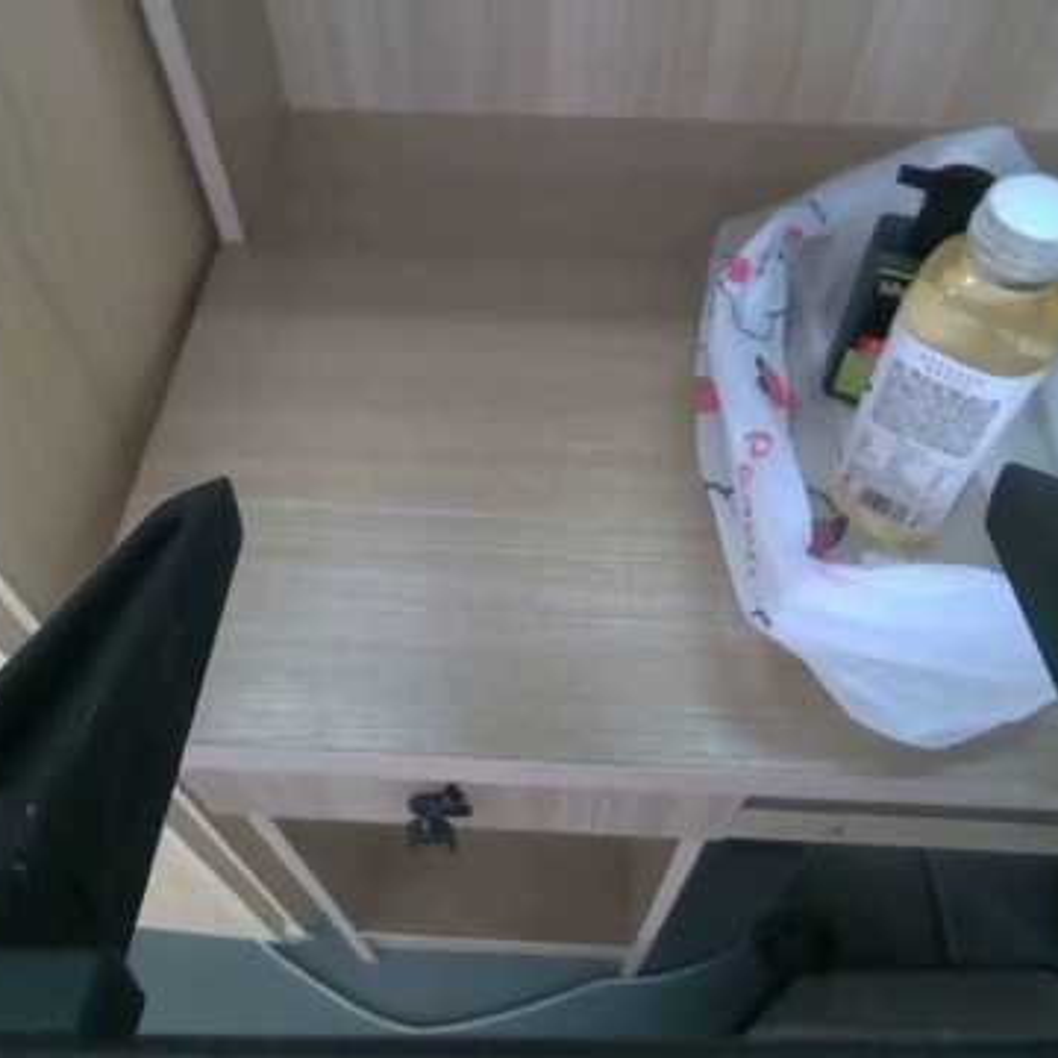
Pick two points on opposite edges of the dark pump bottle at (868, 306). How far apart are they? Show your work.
Real size ≈ 12.5 cm
Endpoints: (823, 384), (951, 166)
Size in the image = sqrt((951 - 823)^2 + (384 - 166)^2) = 253 px
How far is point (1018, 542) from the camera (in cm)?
12.5
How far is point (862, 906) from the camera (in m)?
1.04
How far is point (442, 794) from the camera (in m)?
0.45
